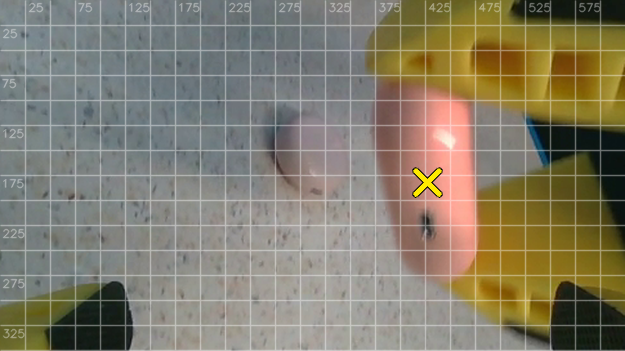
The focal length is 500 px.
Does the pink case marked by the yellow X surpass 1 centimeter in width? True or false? true
